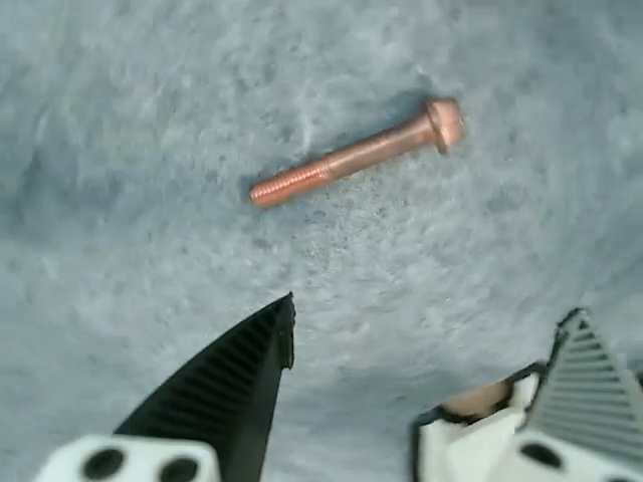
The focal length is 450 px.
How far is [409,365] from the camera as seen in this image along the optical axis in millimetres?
221

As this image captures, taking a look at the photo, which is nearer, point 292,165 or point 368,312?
point 292,165

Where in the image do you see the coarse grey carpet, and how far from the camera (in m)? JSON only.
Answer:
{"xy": [152, 121], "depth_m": 0.148}

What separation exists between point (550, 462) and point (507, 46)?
0.123 meters

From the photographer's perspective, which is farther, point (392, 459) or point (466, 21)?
point (392, 459)

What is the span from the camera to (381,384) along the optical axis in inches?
8.94

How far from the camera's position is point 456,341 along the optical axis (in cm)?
21.5

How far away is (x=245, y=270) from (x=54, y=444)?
0.147 meters

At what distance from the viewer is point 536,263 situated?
19.3 cm

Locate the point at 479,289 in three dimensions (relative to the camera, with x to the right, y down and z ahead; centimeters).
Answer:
(6.9, 2.1, 19.9)

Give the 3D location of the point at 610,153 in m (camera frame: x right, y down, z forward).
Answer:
(0.107, -0.033, 0.168)

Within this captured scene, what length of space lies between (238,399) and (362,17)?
0.112 meters

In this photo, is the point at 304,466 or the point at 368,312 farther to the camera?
the point at 304,466

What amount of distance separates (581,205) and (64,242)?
0.650 ft

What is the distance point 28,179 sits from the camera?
0.155 metres

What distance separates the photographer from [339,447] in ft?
0.832

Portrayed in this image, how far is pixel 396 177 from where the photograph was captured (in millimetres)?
165

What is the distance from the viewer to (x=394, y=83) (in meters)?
0.147
